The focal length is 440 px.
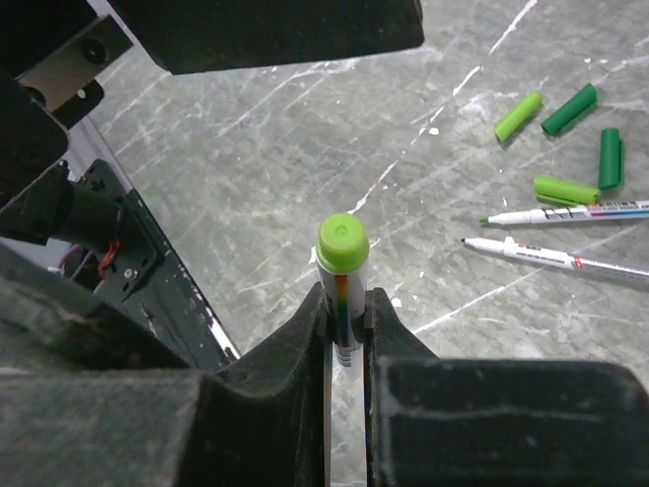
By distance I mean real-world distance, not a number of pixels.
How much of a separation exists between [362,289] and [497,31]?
1.085ft

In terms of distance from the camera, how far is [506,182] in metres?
0.311

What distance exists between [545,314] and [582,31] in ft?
0.697

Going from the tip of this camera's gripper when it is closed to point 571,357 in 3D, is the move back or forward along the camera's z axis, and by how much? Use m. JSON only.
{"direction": "forward", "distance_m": 0.113}

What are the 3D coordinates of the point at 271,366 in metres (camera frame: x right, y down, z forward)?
(-0.009, 0.022, 0.081)

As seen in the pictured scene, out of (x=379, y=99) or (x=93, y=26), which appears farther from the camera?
(x=379, y=99)

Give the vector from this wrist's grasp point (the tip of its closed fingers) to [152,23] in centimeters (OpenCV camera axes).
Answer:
(-4.8, -6.7, -4.8)

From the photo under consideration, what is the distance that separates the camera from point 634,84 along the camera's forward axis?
0.279 meters

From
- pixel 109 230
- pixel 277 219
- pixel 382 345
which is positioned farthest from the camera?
pixel 109 230

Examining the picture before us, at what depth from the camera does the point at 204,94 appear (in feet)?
1.718

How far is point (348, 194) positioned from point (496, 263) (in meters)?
0.141

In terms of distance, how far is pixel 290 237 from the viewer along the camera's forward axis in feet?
1.327

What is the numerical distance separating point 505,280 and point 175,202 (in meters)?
0.360

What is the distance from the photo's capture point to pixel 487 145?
32.5cm

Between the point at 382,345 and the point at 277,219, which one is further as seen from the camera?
the point at 277,219

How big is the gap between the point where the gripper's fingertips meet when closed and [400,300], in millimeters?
192

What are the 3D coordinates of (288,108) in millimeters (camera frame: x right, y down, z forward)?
(-35, -136, 446)

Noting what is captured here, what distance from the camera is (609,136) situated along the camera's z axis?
271 millimetres

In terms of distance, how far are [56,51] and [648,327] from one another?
1.008 feet

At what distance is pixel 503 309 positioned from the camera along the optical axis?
29.1cm

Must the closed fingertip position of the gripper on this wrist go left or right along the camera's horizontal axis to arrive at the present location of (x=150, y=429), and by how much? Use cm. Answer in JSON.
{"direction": "left", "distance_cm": 2.4}

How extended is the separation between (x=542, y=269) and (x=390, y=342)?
234 mm

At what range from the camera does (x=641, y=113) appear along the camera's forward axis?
27.3 cm

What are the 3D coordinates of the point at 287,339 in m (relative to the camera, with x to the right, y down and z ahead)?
(-0.008, 0.021, 0.098)

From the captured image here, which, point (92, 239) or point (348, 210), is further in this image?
point (92, 239)

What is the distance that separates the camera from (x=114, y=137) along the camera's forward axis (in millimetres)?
601

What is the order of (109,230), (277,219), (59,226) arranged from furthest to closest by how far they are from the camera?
(109,230), (59,226), (277,219)
